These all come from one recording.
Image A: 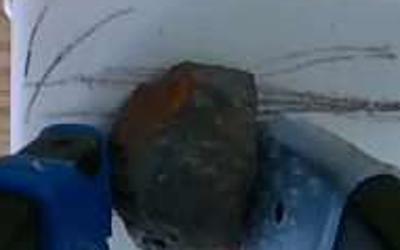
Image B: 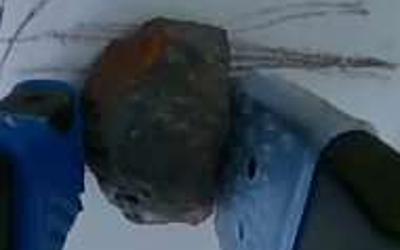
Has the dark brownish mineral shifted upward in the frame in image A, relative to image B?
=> no
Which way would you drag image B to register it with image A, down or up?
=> down
